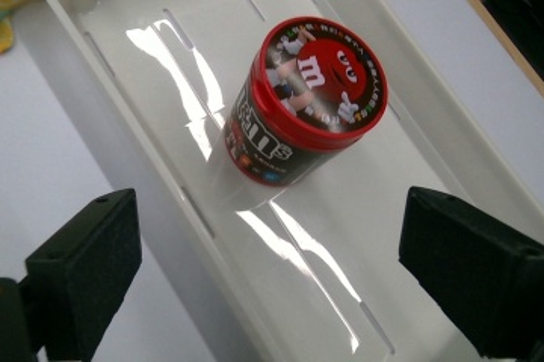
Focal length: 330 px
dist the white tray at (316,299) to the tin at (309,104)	0.12 m
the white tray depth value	0.20 m
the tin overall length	0.09 m
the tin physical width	0.06 m
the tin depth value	0.14 m
